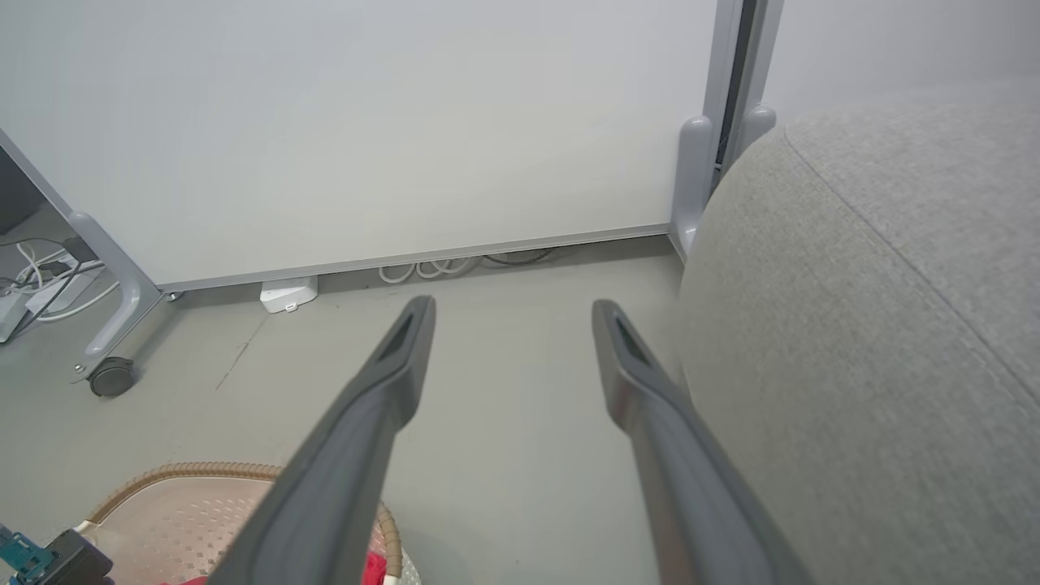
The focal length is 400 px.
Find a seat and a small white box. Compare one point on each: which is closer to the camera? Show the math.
Seat: at (877, 324), depth ~ 15.5 cm
Small white box: at (288, 294), depth ~ 71.6 cm
Depths: 15.5 < 71.6
Answer: seat
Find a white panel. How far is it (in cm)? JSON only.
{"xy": [366, 123], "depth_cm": 51.5}
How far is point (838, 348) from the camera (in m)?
0.168
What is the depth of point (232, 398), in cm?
58.9
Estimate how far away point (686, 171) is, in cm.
55.9
